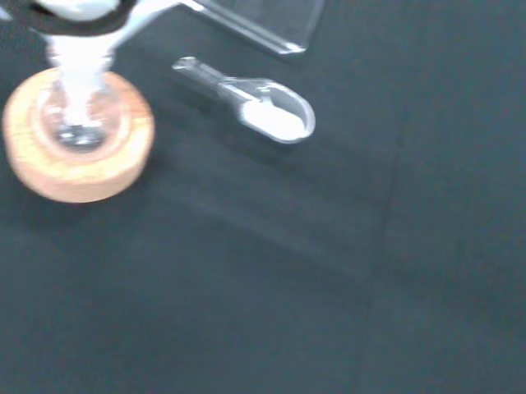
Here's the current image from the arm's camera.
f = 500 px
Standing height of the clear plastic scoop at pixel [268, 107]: 0.024 metres
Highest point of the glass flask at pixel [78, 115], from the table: 0.101 metres
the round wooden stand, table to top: 0.032 metres
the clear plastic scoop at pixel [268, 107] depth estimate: 0.367 metres
